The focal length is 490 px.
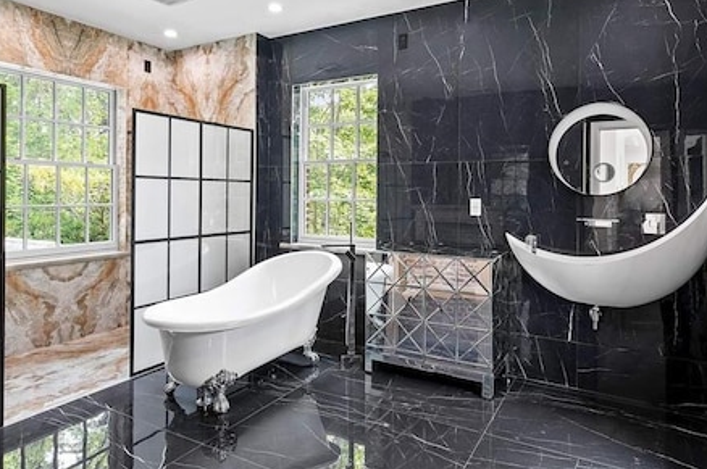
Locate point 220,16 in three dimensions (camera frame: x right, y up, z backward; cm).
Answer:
(-111, 182, -393)

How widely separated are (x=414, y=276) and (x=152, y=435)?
72.2 inches

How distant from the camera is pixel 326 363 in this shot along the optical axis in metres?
3.92

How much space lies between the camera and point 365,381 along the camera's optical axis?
354cm

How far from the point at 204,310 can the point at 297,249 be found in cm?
119

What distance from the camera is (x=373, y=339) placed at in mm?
3656

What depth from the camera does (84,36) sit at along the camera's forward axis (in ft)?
13.8

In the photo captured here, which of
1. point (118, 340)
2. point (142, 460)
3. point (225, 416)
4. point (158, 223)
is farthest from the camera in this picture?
point (118, 340)

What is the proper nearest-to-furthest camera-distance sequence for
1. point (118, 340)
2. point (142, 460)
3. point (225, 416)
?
point (142, 460)
point (225, 416)
point (118, 340)

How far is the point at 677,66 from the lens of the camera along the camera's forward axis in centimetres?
284

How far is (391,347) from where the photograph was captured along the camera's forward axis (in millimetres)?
3595

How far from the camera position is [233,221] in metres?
4.36

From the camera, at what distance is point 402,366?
11.9ft

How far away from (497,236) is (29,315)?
3.77 metres

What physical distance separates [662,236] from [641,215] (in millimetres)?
172

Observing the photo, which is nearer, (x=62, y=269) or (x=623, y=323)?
(x=623, y=323)

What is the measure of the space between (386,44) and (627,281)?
2490 millimetres

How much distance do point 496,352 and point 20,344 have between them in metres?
3.72

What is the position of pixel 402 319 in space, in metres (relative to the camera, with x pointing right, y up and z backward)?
(0.36, -0.60, -3.53)

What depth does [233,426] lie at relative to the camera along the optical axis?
288 centimetres

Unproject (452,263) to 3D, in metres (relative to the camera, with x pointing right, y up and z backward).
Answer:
(0.67, -0.19, -3.27)

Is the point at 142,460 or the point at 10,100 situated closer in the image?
the point at 142,460
